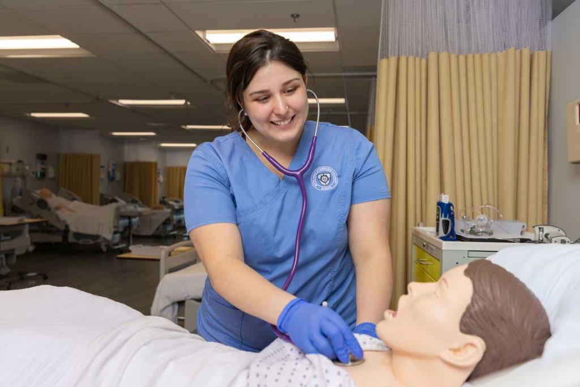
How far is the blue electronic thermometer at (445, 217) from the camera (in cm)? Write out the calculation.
Endpoints: (442, 193), (446, 240)
Actual size ≈ 19.3 cm
Size in pixels = √((446 - 442)² + (240 - 193)²) = 47 px
Focal length ≈ 500 px
Distance = focal length · actual size / size in pixels = 500 · 19.3 / 47 = 205.3 cm
